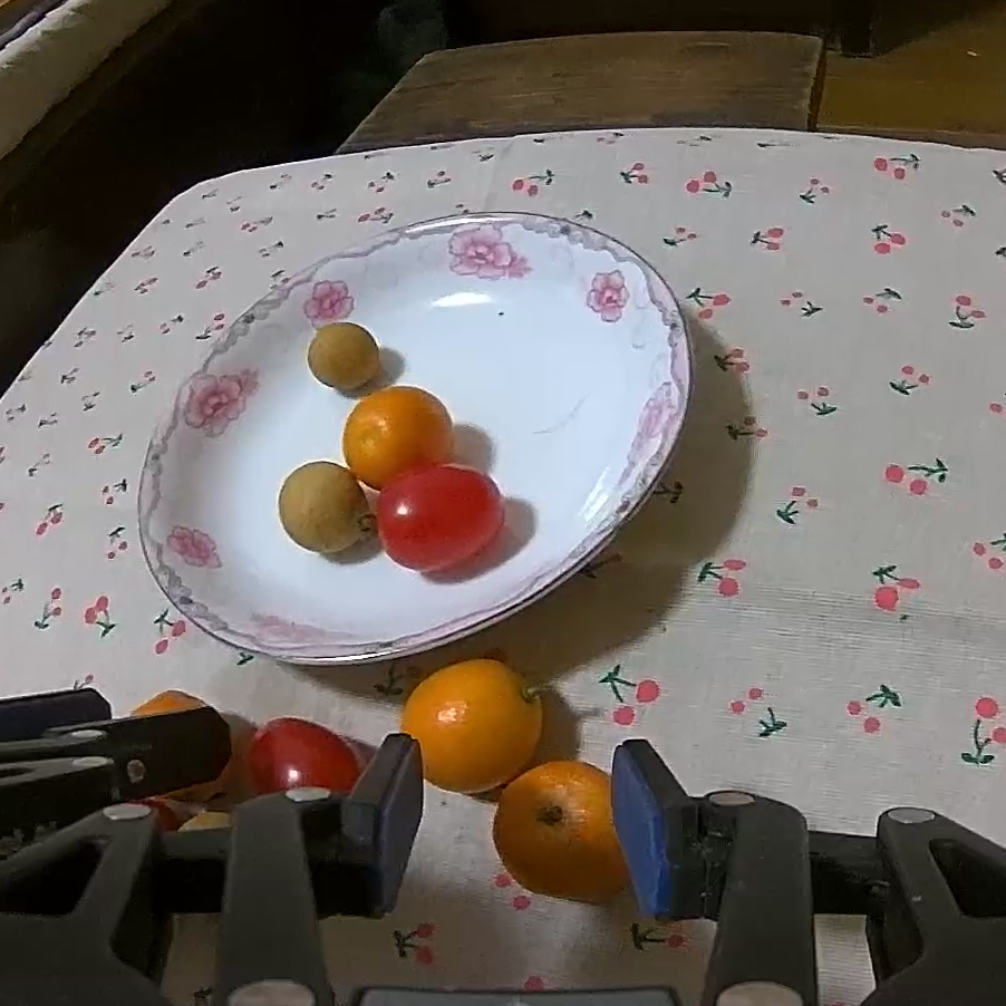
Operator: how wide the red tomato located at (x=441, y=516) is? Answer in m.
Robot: Around 0.035 metres across.
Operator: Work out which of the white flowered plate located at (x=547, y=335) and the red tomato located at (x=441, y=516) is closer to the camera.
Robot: The red tomato is closer.
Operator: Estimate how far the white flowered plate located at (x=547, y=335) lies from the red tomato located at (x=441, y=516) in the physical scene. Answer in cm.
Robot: roughly 9.4 centimetres
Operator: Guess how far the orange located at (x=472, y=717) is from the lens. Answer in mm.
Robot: The orange located at (x=472, y=717) sits about 195 millimetres away.
